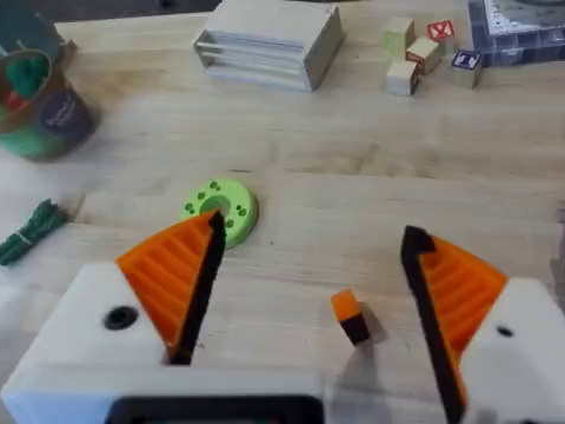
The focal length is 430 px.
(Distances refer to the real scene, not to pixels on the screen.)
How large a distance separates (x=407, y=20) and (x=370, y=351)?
0.415 meters

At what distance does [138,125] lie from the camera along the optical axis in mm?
631

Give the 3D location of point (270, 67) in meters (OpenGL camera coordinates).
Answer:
(-0.017, 0.200, -0.595)

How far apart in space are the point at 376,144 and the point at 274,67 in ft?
0.631

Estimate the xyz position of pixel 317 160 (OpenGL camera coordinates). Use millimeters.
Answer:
(42, 61, -513)

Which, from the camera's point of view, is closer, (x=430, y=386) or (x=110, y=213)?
(x=430, y=386)

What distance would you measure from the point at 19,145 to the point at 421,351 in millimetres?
566

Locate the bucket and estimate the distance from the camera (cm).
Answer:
(50, 124), 59.0 cm

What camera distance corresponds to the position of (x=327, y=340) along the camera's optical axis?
0.407 metres

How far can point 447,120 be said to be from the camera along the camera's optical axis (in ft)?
1.611

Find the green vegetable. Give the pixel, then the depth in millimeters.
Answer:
[27,231], 556 millimeters

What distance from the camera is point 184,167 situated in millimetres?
566

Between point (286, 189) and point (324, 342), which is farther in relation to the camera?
point (286, 189)

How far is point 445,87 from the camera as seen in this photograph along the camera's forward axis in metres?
0.515

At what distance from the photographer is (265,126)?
1.846ft

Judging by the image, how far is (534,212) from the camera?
41.0cm

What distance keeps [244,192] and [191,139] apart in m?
0.144

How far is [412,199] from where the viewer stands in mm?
454

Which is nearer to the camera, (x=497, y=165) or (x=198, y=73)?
(x=497, y=165)
